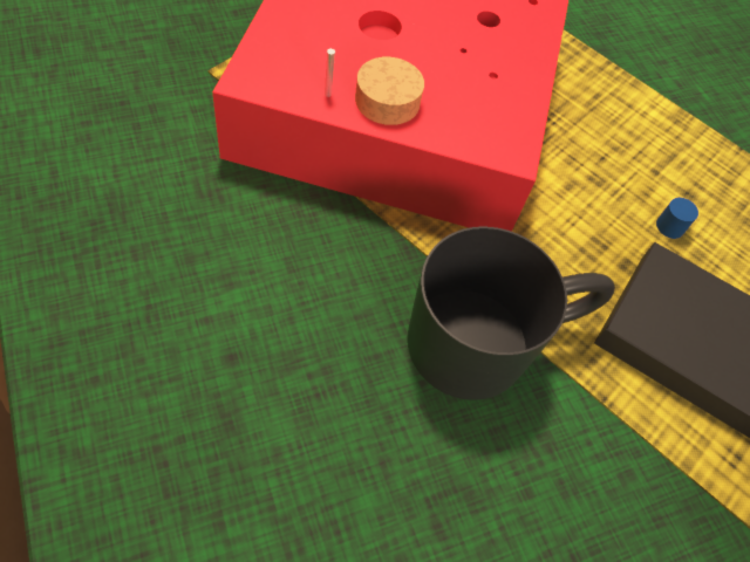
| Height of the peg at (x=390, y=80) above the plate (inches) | 0.6 |
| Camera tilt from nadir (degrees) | 32 |
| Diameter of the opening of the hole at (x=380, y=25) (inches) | 1.1 |
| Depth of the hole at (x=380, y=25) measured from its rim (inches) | 0.4 |
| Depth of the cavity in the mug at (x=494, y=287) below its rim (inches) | 2.3 |
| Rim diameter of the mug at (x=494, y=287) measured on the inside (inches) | 2.8 |
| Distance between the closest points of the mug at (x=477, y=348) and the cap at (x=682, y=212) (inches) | 3.6 |
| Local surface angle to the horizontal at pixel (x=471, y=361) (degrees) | 88 |
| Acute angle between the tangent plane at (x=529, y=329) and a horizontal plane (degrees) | 87 |
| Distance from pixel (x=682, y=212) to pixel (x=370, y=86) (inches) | 8.3 |
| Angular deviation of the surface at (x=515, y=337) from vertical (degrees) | 90 |
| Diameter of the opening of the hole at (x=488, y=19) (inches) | 0.6 |
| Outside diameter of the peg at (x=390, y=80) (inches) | 1.5 |
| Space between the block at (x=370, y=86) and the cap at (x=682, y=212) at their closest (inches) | 3.6 |
